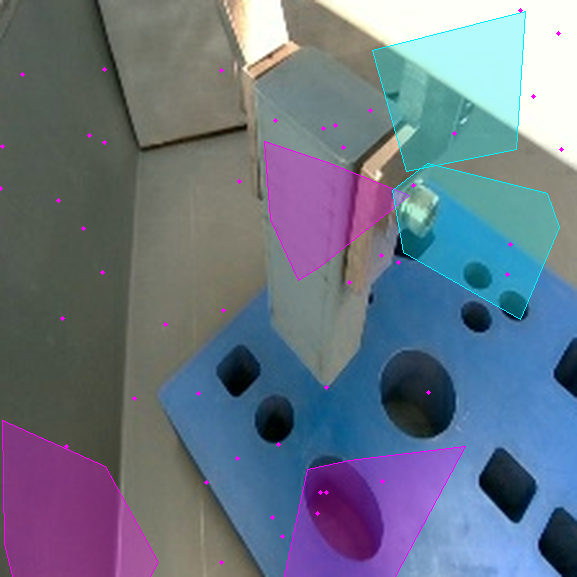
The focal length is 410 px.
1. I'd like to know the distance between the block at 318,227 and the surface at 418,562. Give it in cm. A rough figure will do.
Roughly 14 cm.
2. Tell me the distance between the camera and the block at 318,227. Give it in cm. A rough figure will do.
Roughly 13 cm.
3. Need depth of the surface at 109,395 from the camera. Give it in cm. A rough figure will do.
Roughly 28 cm.
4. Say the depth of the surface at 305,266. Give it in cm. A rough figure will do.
Roughly 14 cm.
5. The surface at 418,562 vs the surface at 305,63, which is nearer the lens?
The surface at 305,63.
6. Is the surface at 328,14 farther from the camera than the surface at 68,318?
Yes.
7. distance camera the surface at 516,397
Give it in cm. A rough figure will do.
Roughly 23 cm.
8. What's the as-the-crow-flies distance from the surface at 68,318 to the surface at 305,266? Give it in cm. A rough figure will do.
Roughly 19 cm.
